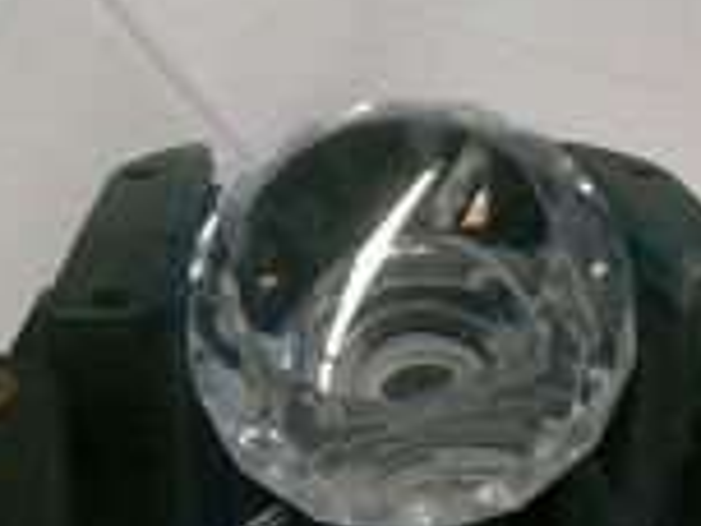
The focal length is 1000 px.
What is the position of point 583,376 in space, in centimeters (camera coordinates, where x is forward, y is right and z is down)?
(9.1, 2.1, 1.0)

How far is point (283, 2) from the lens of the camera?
0.679 feet

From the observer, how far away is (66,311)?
0.081 metres

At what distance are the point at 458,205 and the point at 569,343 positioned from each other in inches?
0.73

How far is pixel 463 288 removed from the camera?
0.326ft

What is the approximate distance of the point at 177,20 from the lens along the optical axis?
20.7 centimetres

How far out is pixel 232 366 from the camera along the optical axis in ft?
0.299

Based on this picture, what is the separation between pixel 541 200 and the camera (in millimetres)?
99

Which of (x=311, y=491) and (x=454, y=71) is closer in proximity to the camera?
(x=311, y=491)

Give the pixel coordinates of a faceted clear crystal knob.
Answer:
(412,348)

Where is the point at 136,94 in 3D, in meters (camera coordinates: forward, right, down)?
(0.200, -0.043, -0.034)

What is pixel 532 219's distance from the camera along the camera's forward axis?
9.9 cm

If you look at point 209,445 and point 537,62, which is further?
point 537,62

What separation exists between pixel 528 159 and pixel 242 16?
12.0 cm

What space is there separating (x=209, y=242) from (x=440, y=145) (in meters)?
0.025

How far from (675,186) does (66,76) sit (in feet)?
0.451

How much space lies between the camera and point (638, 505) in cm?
9.5
